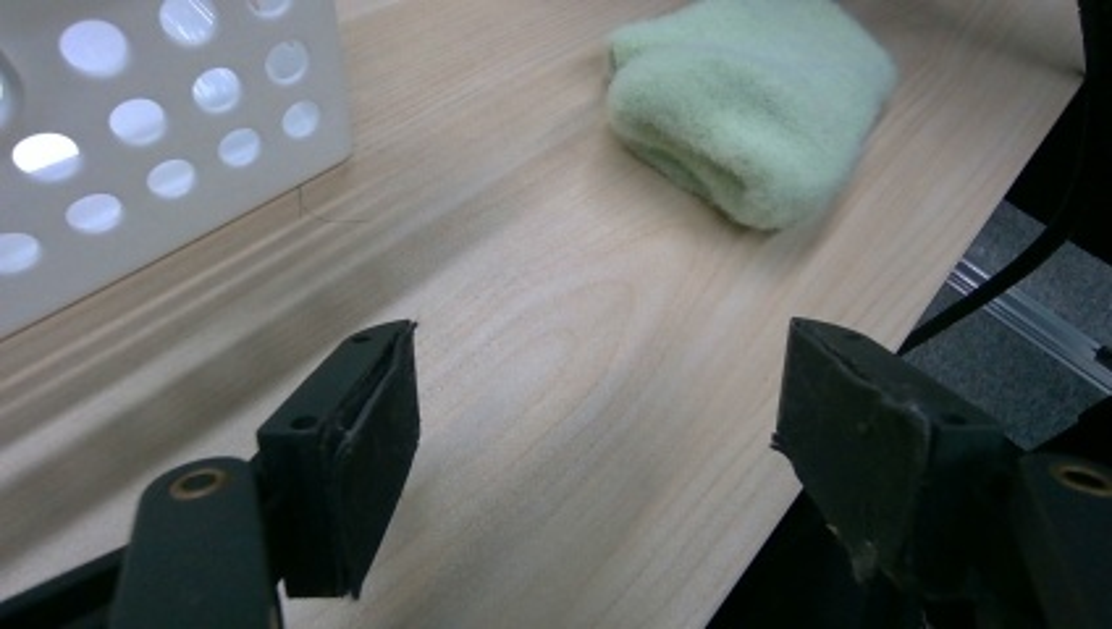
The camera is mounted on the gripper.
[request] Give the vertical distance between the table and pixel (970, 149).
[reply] 0.0 cm.
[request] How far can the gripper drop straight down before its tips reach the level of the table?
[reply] 2.1 cm.
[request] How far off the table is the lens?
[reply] 12.0 cm.
